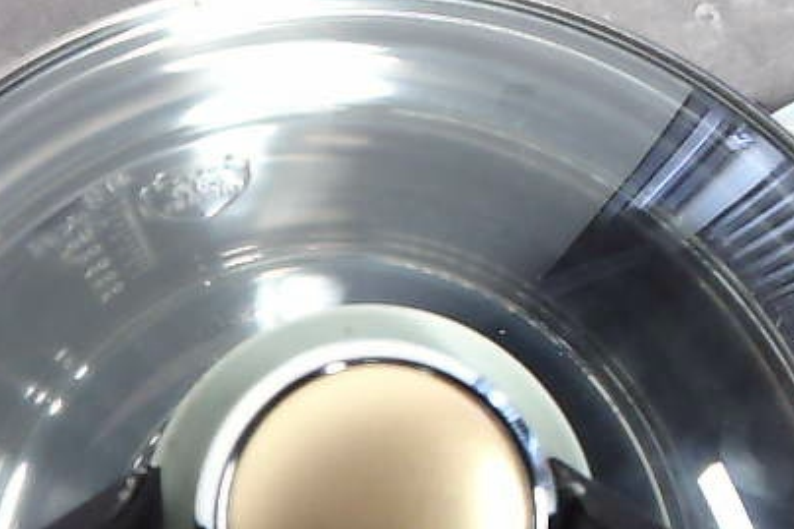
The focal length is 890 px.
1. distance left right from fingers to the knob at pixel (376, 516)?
3 mm right
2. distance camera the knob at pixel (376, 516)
around 114 mm
